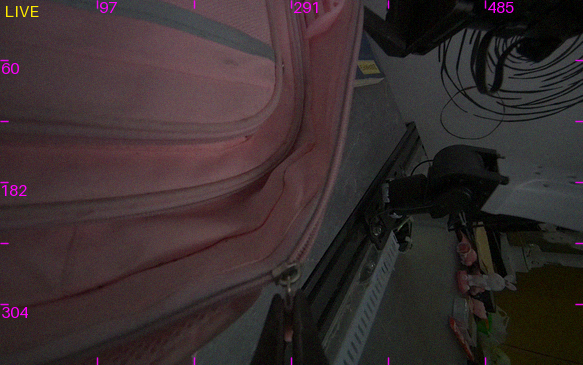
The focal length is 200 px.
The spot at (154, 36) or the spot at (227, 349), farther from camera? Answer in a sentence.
The farther one is the spot at (227, 349).
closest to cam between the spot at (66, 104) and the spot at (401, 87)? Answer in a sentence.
Pretty sure it's the spot at (66, 104).
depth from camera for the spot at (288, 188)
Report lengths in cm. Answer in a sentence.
Its depth is about 12.1 centimeters.
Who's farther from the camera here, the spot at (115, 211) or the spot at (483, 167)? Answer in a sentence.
The spot at (483, 167) is further.
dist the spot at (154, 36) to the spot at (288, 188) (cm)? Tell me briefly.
Around 10.0 centimeters, point to point.
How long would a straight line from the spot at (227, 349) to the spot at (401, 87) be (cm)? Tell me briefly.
Somewhere around 64.1 centimeters.
